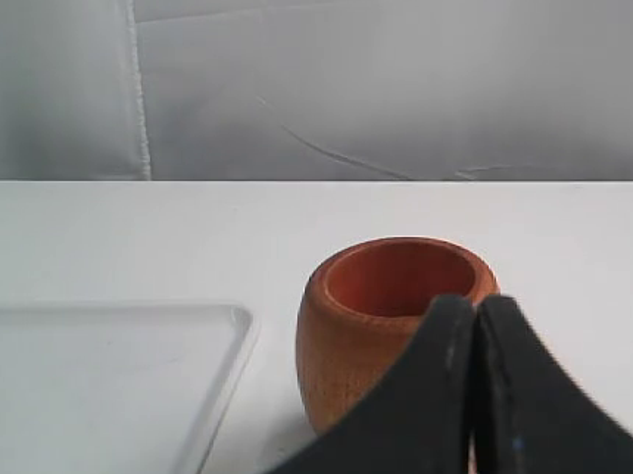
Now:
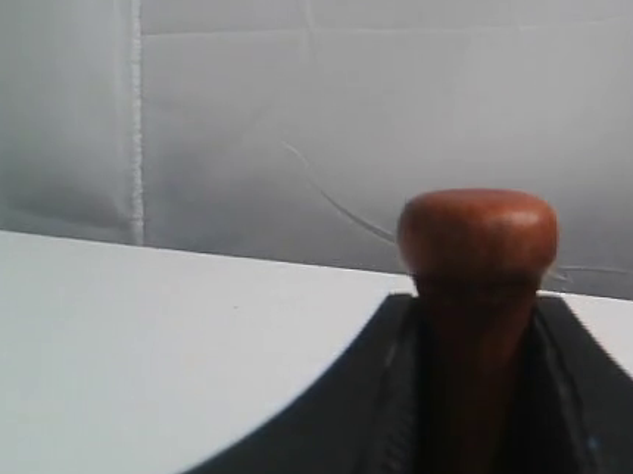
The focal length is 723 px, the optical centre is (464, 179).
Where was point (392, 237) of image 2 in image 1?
[343, 158]
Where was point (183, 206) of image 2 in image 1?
[180, 151]
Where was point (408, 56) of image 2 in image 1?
[337, 22]
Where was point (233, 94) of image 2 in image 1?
[209, 62]
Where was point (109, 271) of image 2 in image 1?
[138, 197]
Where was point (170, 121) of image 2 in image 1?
[163, 87]
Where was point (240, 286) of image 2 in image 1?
[235, 197]
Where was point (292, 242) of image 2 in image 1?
[266, 169]
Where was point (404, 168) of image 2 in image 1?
[343, 105]
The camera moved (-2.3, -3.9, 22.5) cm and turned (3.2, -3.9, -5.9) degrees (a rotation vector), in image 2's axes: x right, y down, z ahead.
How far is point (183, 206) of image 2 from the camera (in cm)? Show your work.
Match in image 1: (180, 151)
Lens distortion: small
Without the rotation = (180, 151) rotated by (-3.2, 3.9, 5.9) degrees = (238, 166)
Shift in x = 238 - 183 = 55 px
Pixels from centre = 238 - 464 = -226 px
Depth = (focal length * move right - pixels from centre * move ahead) / shift = (723 * (-2.3) - (-226) * 22.5) / 55 = (-1662.9 - (-5085)) / 55 = 3422.1 / 55 = 62.2 cm
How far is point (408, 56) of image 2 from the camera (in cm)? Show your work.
Match in image 1: (337, 22)
Lens distortion: small
Without the rotation = (337, 22) rotated by (-3.2, 3.9, 5.9) degrees = (403, 56)
Shift in x = 403 - 408 = -5 px, too small to triangulate
Estimated depth: about 56.0 cm
